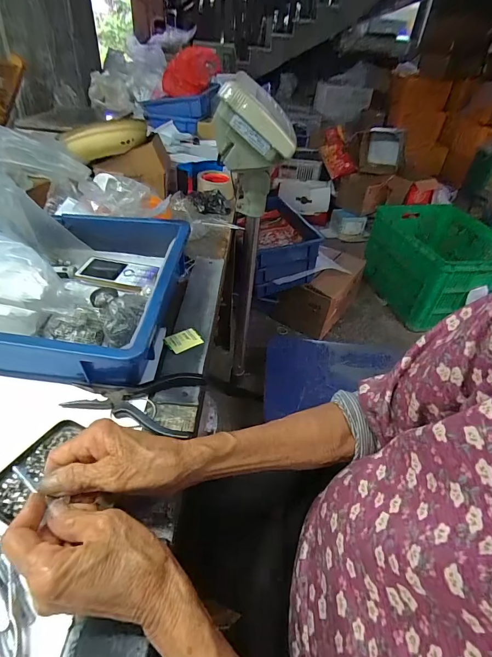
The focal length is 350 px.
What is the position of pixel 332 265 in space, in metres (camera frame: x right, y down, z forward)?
(0.377, -0.275, 1.517)

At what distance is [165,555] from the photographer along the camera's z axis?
8.76 inches

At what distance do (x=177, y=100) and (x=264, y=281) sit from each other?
950mm

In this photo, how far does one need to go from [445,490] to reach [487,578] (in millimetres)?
59

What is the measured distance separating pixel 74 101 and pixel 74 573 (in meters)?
1.945

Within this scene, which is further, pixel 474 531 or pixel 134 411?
pixel 134 411

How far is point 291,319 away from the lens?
158.5cm

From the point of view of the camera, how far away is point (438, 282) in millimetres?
1492

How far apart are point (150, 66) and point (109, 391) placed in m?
2.092

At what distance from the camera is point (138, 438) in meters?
0.270

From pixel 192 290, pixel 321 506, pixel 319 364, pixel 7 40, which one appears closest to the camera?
pixel 321 506

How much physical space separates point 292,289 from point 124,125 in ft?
2.862

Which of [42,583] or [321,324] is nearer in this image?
[42,583]

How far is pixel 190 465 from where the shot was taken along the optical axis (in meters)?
0.273

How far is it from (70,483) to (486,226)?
7.605 feet

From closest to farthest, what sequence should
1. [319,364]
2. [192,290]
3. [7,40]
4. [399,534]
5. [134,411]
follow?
[399,534] < [134,411] < [192,290] < [319,364] < [7,40]

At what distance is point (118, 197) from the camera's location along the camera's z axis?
61.6cm

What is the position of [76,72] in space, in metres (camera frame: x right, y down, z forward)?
(-0.823, -1.243, 1.696)

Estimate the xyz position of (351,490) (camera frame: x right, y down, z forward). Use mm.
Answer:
(87, 134, 289)

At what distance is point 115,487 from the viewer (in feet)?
0.808

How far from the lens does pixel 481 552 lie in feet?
0.577

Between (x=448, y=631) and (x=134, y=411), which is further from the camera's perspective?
(x=134, y=411)

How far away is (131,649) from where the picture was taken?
23.4cm
